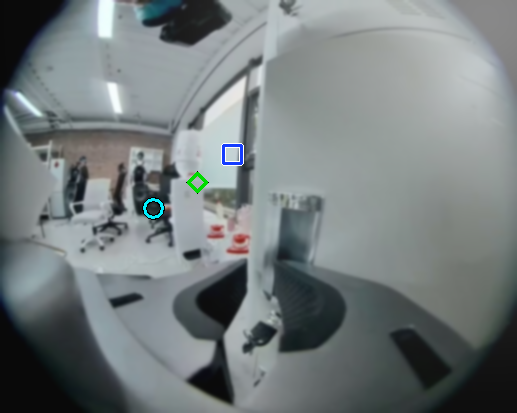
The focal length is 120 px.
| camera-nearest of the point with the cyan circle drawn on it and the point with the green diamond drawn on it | the point with the green diamond drawn on it |
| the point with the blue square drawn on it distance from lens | 60.3 inches |
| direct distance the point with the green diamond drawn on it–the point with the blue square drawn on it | 26.5 inches |
